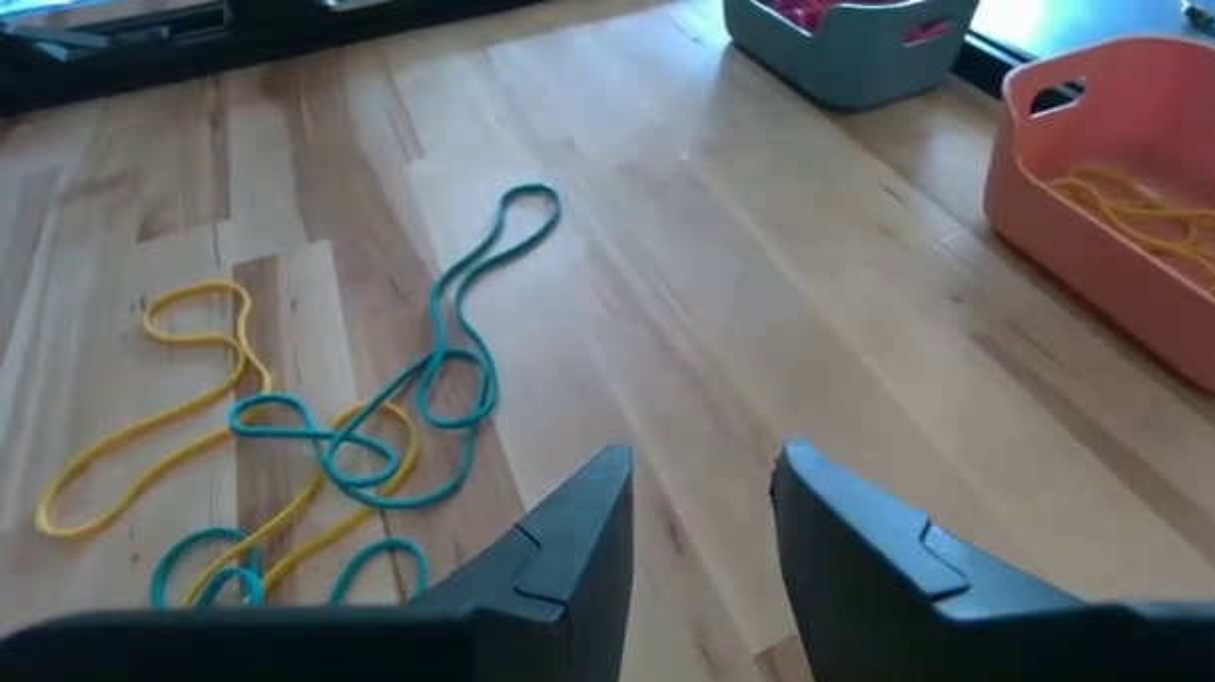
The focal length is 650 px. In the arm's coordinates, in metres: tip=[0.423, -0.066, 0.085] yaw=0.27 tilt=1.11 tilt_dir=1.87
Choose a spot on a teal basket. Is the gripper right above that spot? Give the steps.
Teal basket: pixel (852, 62)
Going straight down, the gripper lands at: (708, 654)
Offset right in the image: about 0.089 m
Offset up in the image: about 0.279 m
Image right, in the arm's axes = (cos(yaw), sin(yaw)) = (cos(0.27), sin(0.27)) = (0.964, 0.267)
Image up, in the arm's axes = (-sin(yaw), cos(yaw)) = (-0.267, 0.964)
Move = offset right * image right + offset up * image up = 0.089 * (0.964, 0.267) + 0.279 * (-0.267, 0.964) = (0.011, 0.293) m
Goal = tip + move = (0.423, -0.066) + (0.011, 0.293) = (0.434, 0.227) m
Distance to move = sqrt(0.011^2 + 0.293^2) = 0.293 m
Lined up (within 0.02 m)? 0.293 >= 0.02, so no
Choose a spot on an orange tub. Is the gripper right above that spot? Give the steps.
Orange tub: pixel (1168, 120)
Going straight down, the gripper lands at: (708, 654)
Offset right in the image: about 0.215 m
Offset up in the image: about 0.212 m
Image right, in the arm's axes = (cos(yaw), sin(yaw)) = (cos(0.27), sin(0.27)) = (0.964, 0.267)
Image up, in the arm's axes = (-sin(yaw), cos(yaw)) = (-0.267, 0.964)
Move = offset right * image right + offset up * image up = 0.215 * (0.964, 0.267) + 0.212 * (-0.267, 0.964) = (0.151, 0.262) m
Goal = tip + move = (0.423, -0.066) + (0.151, 0.262) = (0.574, 0.196) m
Distance to move = sqrt(0.151^2 + 0.262^2) = 0.302 m
Lined up (within 0.02 m)? 0.302 >= 0.02, so no
